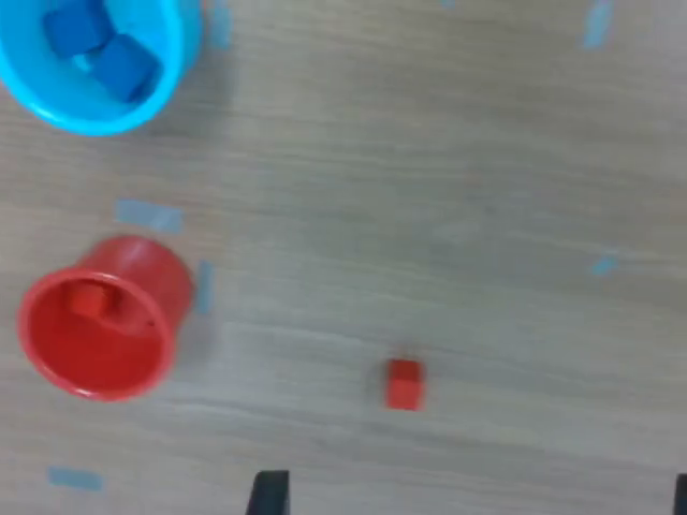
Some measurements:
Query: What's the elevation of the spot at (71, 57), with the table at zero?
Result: 0.015m
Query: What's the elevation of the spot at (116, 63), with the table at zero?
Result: 0.029m
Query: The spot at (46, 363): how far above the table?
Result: 0.069m
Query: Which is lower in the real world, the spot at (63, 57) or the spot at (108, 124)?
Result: the spot at (63, 57)
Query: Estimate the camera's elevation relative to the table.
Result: 0.403m
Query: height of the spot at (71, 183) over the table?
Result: 0.000m
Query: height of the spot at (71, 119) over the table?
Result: 0.076m
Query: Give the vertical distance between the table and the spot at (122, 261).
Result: 0.047m
